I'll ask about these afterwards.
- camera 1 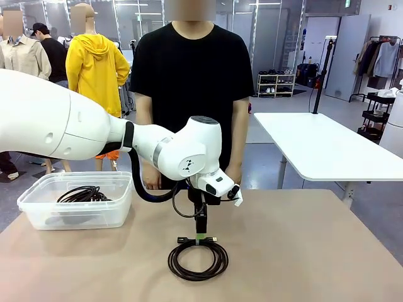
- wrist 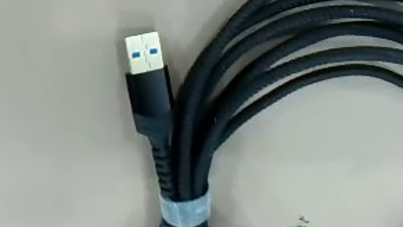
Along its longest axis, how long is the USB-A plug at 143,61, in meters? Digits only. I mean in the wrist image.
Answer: 0.038
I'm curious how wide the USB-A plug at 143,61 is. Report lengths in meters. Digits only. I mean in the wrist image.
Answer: 0.014
